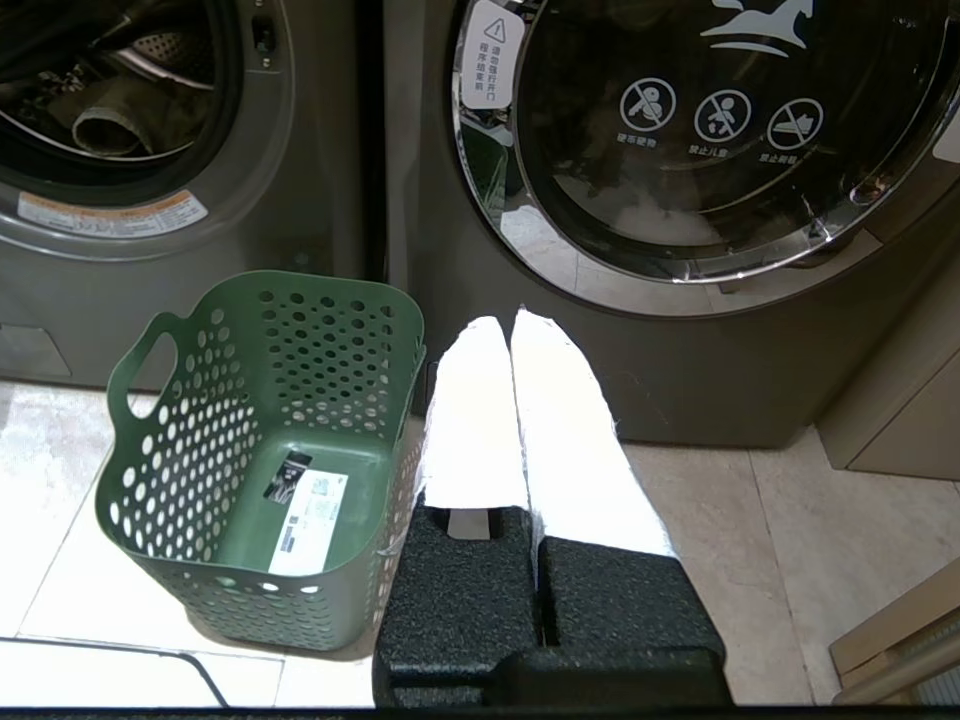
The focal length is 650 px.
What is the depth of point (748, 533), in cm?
95.8
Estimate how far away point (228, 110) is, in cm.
72.0
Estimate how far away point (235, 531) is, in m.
0.88
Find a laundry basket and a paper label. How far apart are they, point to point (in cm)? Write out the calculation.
Laundry basket: at (249, 511), depth: about 90.8 cm
Paper label: at (178, 211), depth: about 79.7 cm
Offset across the image: about 40.1 cm
Depth offset = 90.8 - 79.7 = 11.1 cm
Straight-line distance = sqrt(offset across the image^2 + depth offset^2) = sqrt(40.1^2 + 11.1^2) = 41.6 cm
